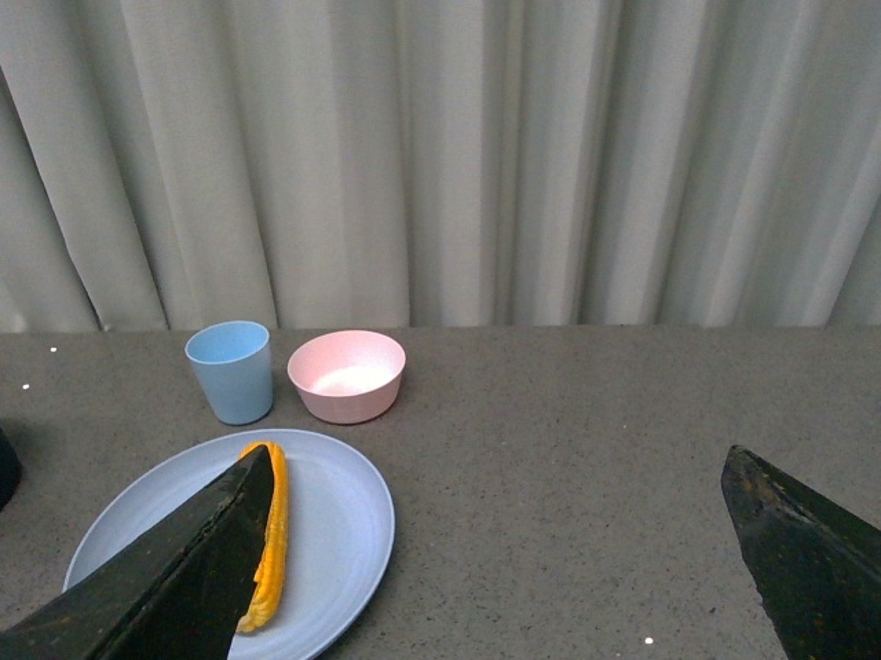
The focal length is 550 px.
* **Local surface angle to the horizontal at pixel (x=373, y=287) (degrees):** 84 degrees
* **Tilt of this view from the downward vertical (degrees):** 61 degrees
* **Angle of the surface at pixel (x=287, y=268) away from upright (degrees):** 4 degrees
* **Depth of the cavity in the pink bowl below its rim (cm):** 4.2cm
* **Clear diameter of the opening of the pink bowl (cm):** 11.2cm
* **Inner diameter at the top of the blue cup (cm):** 7.0cm
